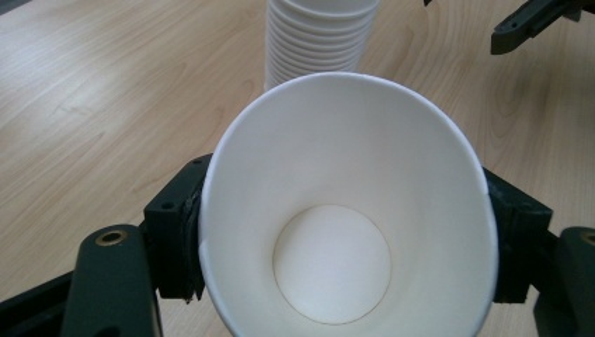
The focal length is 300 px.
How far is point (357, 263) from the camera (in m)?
0.114
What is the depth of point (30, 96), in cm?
25.1
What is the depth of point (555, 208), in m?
0.242
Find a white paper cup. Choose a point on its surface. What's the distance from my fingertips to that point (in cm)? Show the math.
Where the fingertips would meet: pixel (325, 186), depth ≈ 11.2 cm
White paper cup: pixel (348, 250), depth ≈ 11.8 cm
Forward = object depth - fingertip depth = 11.8 - 11.2 = 0.6 cm
Right of the fingertips ≈ 1.0 cm
Down from the fingertips ≈ 2.5 cm
Total distance = √(forward² + right² + down²) = √(0.6² + 1.0² + 2.5²) = 2.8 cm
